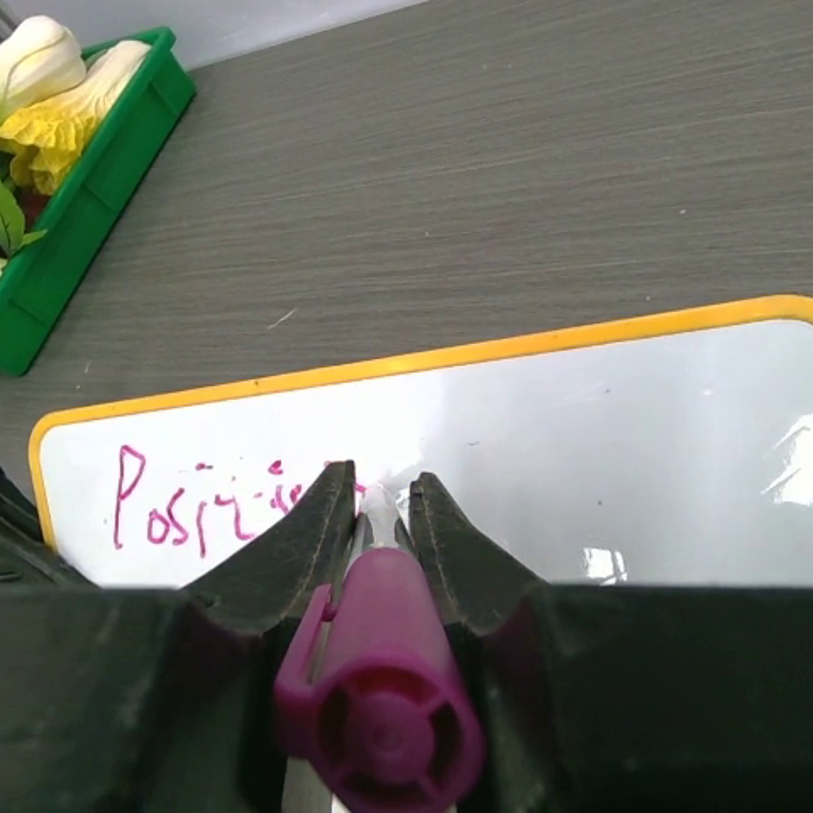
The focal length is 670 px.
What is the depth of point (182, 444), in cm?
24.4
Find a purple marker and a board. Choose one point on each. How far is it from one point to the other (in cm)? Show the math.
Purple marker: at (368, 693), depth ≈ 5.6 cm
Board: at (703, 444), depth ≈ 16.9 cm
Gap across the image ≈ 8.3 cm
Depth gap = 16.9 − 5.6 = 11.3 cm
Distance = √(gap across the image² + depth gap²) = √(8.3² + 11.3²) = 14.0 cm
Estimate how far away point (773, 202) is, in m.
0.333
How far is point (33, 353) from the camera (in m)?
0.556
